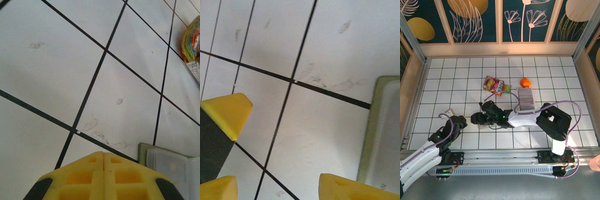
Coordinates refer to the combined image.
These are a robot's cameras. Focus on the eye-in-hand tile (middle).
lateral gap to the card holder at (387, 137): 67 millimetres to the right
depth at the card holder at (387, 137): 112 millimetres
